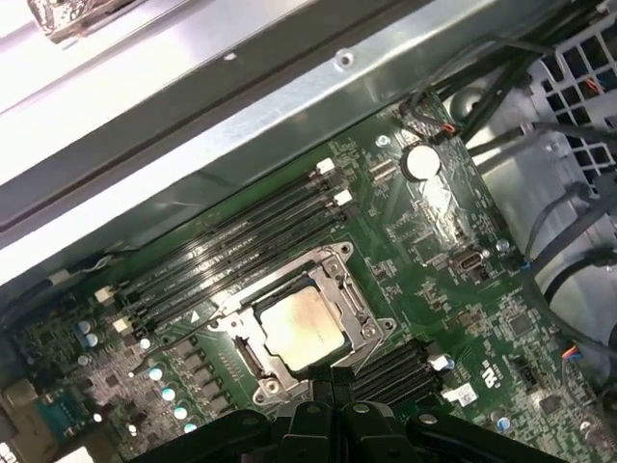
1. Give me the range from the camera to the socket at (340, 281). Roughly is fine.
24 cm
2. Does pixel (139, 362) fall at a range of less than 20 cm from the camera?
no
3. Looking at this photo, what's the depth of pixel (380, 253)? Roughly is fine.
24 cm
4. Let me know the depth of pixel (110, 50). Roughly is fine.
25 cm
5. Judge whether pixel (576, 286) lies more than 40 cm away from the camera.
no
